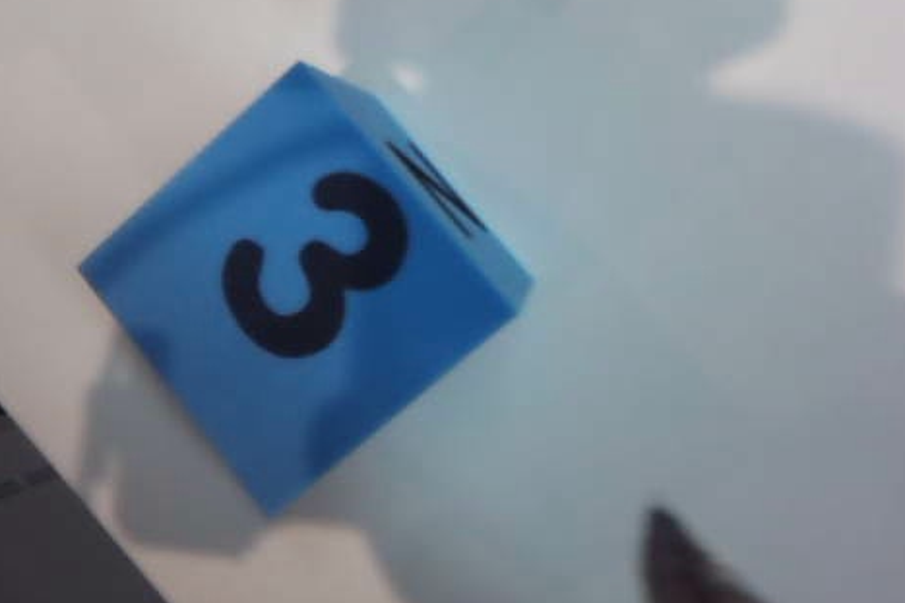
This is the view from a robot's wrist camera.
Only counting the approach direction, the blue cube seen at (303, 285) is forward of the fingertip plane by 0.044m.
